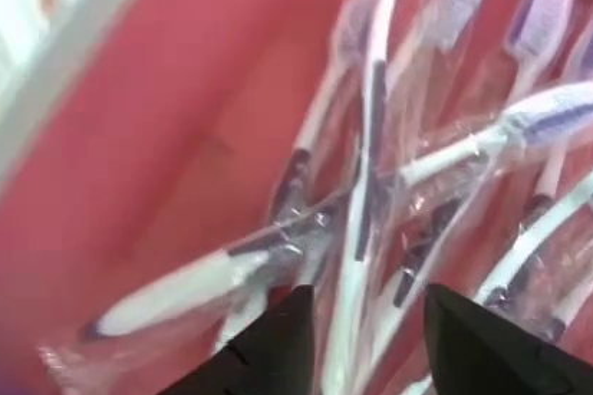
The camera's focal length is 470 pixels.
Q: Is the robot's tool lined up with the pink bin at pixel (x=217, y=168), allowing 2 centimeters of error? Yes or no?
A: no
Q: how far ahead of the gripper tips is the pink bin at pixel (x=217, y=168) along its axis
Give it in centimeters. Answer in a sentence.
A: Counting only the direction the gripper points, the pink bin at pixel (x=217, y=168) is ahead of the jaw tips by 7.0 centimeters.
